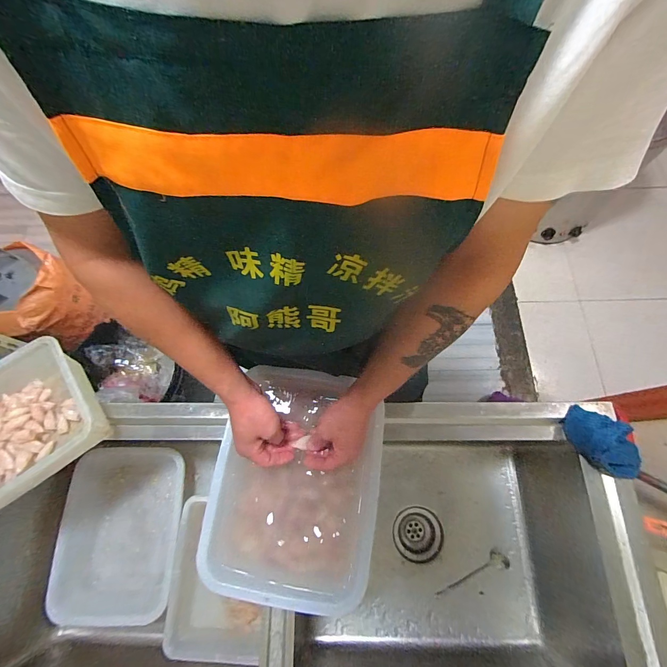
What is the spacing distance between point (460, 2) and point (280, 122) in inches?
3.94

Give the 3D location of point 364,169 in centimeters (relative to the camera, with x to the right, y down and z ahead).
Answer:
(2.0, -10.3, 21.1)

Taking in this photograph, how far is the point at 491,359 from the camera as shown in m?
1.47

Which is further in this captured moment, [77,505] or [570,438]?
[77,505]

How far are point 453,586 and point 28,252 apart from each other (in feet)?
4.83

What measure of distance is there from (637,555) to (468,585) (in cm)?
34.0

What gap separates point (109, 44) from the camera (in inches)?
6.33

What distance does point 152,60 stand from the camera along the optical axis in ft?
0.54

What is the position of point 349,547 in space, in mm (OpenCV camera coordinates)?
(24, 330, 518)

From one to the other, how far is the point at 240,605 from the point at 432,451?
1.776ft

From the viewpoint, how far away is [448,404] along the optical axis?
2.094 feet

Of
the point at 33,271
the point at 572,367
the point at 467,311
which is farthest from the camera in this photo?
the point at 572,367

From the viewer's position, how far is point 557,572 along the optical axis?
26.13 inches

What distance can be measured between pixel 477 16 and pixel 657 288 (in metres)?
2.07

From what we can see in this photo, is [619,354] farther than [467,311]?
Yes

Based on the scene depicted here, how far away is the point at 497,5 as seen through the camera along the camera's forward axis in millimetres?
152

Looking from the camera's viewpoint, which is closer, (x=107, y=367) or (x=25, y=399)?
(x=25, y=399)

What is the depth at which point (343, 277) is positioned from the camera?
296mm

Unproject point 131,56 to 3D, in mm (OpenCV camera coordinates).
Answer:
(-99, -135, 164)

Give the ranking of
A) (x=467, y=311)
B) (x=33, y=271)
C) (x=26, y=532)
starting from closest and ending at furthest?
1. (x=467, y=311)
2. (x=26, y=532)
3. (x=33, y=271)

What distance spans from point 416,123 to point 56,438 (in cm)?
74.5

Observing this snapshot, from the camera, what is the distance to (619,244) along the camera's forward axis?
5.850 feet

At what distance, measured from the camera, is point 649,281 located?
1629 mm
